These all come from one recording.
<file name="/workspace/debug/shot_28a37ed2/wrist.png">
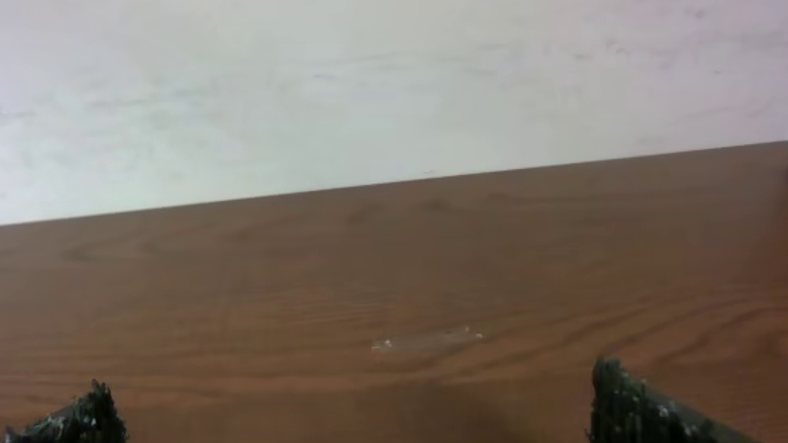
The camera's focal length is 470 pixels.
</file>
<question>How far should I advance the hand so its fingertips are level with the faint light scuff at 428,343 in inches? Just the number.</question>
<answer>8.7</answer>
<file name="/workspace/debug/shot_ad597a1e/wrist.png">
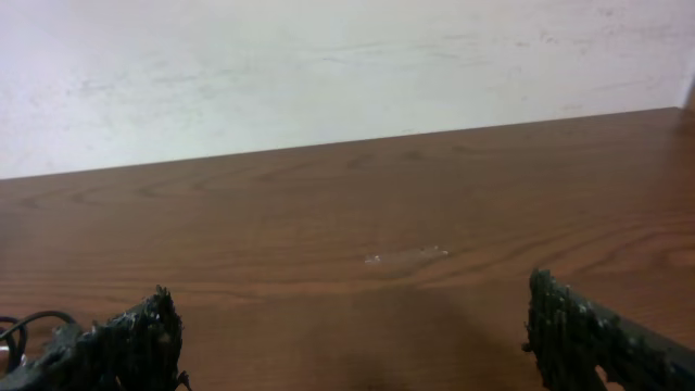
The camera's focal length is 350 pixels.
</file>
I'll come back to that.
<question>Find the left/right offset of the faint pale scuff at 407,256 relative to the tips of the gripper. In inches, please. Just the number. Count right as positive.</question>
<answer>2.4</answer>
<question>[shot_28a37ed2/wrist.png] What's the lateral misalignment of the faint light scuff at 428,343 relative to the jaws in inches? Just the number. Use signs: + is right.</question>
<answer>2.4</answer>
